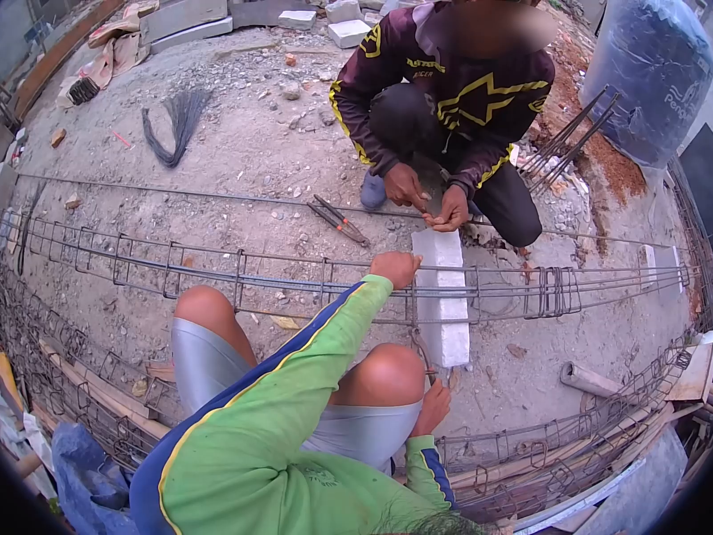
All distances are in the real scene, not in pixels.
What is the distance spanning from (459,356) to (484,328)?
26.6 centimetres

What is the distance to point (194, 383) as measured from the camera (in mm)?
371

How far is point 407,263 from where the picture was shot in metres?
0.585

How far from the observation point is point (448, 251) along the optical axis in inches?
25.34

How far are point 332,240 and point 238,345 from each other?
1.627ft

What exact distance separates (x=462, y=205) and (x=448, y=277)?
7.04 inches

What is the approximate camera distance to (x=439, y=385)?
0.556 metres

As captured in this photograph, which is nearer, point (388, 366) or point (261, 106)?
point (388, 366)

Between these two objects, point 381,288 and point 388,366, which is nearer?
point 388,366

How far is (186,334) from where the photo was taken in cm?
36.4

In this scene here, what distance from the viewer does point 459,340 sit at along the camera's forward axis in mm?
614

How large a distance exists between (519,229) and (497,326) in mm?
354

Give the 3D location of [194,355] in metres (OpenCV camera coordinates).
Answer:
(-0.253, 0.149, 0.365)

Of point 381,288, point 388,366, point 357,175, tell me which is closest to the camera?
point 388,366

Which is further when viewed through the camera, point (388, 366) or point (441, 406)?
point (441, 406)

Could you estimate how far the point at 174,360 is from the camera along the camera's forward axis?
15.14 inches

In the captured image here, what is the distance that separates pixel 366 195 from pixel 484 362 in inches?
26.65

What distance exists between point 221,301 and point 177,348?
119mm

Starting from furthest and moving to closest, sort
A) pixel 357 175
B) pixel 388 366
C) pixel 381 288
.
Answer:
pixel 357 175
pixel 381 288
pixel 388 366

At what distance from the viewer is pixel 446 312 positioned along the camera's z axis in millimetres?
617

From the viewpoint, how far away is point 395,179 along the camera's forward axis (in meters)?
0.604

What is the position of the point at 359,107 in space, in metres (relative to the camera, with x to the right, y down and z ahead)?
(0.008, -0.371, 0.559)

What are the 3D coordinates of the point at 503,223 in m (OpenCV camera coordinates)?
(0.398, -0.107, 0.658)
